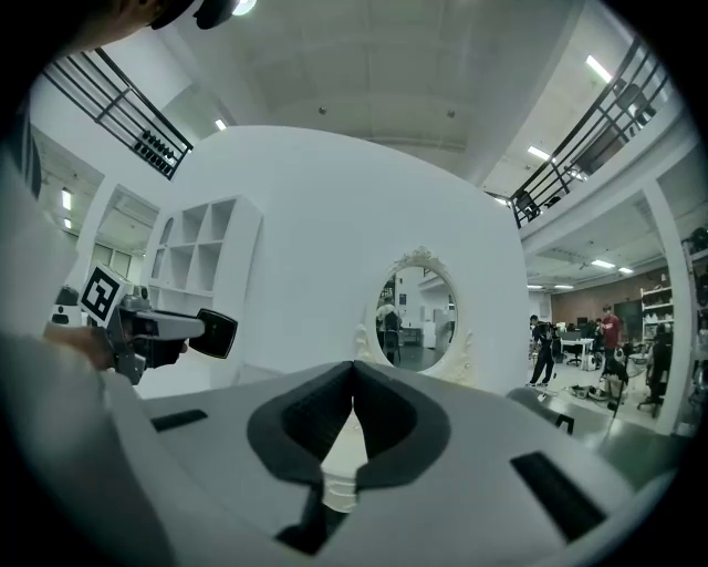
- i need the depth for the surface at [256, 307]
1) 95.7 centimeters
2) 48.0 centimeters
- 1
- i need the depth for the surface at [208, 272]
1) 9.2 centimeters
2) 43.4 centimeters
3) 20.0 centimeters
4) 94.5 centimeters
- 4
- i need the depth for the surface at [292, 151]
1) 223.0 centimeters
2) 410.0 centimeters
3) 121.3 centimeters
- 3
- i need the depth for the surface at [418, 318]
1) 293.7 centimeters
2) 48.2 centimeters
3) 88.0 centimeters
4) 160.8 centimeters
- 3
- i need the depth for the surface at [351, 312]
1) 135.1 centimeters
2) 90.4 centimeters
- 2
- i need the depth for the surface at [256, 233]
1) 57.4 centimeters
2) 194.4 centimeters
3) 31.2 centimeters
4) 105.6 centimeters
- 4
